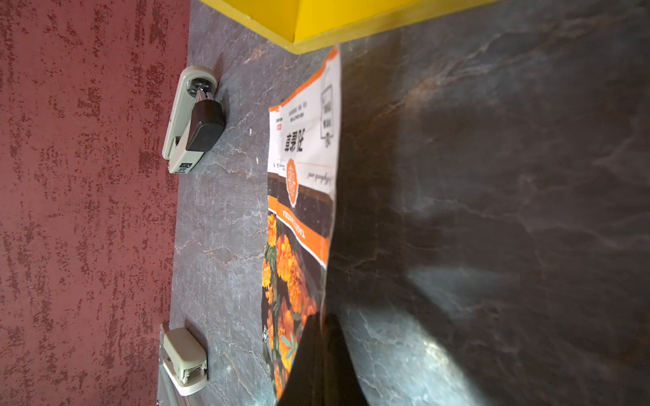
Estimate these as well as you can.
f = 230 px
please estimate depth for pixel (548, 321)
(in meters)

Depth: 0.071 m.

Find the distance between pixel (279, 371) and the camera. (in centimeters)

Depth: 14.1 cm.

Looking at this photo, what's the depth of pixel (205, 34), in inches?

The depth is 12.0 in.

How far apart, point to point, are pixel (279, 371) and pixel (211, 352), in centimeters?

The distance is about 18.3 cm.

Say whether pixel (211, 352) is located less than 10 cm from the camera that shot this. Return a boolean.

false

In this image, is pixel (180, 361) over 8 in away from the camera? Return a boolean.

true

